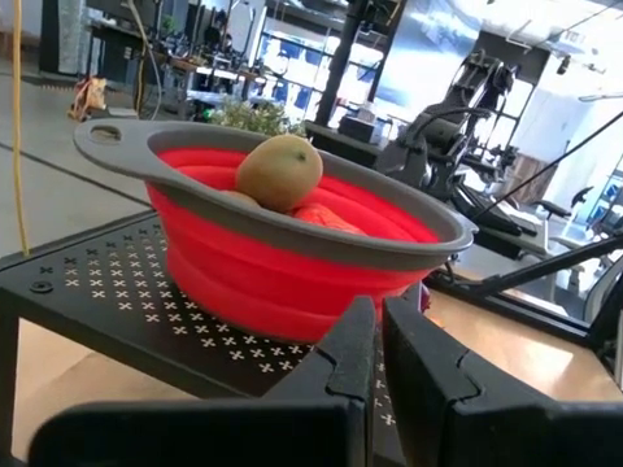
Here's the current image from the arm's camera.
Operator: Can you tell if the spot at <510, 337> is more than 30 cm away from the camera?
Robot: yep
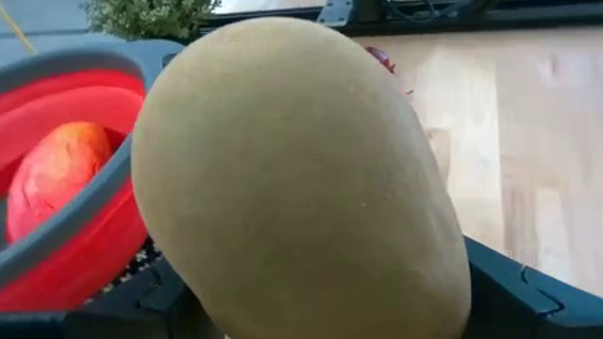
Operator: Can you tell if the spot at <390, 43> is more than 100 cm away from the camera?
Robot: nope
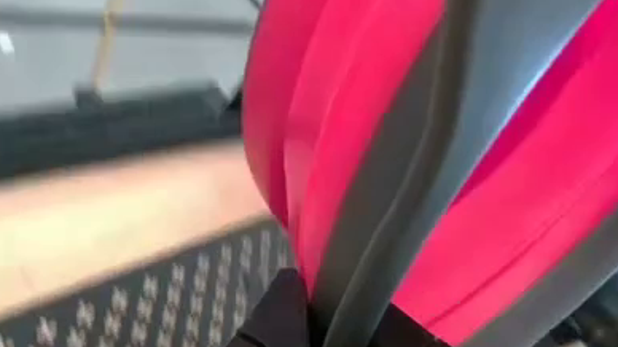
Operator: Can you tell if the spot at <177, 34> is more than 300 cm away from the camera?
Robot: nope
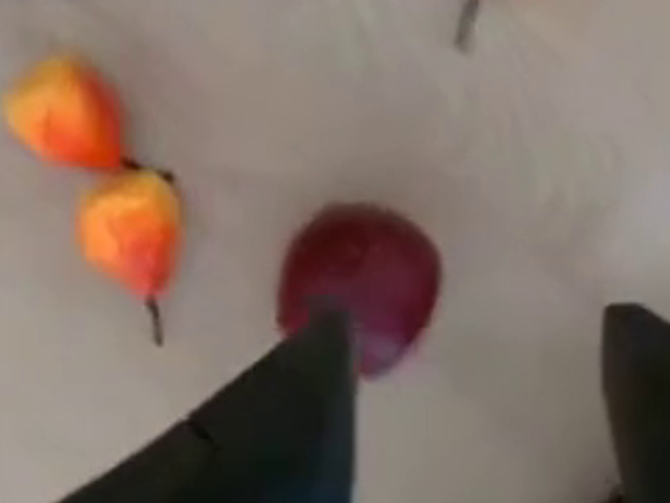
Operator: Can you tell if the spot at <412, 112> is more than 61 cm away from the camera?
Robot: nope
